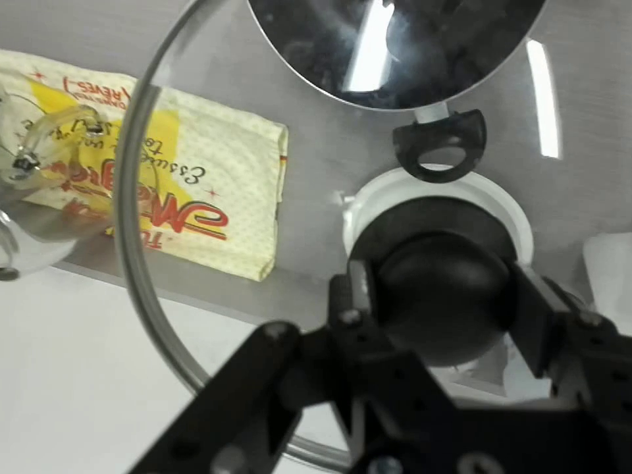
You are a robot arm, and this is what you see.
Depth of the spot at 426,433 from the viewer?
3.1 in
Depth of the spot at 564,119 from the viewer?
18.7 in
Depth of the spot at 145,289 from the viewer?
8.7 in
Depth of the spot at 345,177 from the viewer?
23.3 in
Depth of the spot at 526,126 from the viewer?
19.3 in
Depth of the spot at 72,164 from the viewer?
27.8 in
